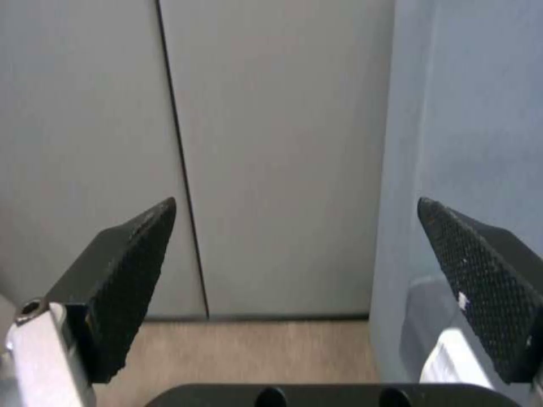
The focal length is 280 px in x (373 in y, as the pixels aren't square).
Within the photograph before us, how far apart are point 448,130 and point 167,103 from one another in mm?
461

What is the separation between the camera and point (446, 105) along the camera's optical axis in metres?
0.321

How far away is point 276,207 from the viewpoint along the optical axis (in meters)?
0.599

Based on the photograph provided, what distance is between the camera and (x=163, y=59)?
1.619 ft

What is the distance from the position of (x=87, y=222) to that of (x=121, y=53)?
329 millimetres

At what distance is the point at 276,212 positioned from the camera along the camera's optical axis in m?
0.604

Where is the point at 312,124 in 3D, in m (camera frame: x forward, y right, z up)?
(0.520, 0.076, 0.109)

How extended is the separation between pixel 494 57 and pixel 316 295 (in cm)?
51.5

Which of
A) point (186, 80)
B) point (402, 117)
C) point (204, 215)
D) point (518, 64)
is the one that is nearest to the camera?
point (518, 64)

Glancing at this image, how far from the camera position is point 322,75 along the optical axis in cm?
48.3

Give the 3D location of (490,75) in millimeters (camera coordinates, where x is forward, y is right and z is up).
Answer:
(303, 243, 105)

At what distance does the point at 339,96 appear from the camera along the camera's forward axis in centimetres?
49.5

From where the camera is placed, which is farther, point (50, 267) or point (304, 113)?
point (50, 267)

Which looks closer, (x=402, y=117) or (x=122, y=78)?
(x=402, y=117)

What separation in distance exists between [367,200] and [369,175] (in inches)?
1.77

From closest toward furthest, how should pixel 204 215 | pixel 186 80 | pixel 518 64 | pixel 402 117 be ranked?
pixel 518 64 → pixel 402 117 → pixel 186 80 → pixel 204 215

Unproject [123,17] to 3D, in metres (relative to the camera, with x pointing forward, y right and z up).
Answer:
(0.470, -0.256, 0.238)

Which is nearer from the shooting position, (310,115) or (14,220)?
(310,115)

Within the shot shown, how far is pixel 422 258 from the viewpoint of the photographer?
15.23 inches

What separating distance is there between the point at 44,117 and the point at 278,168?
48.1 centimetres

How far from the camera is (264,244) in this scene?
64.1 centimetres

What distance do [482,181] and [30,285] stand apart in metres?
1.029

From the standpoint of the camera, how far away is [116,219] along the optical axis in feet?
2.103
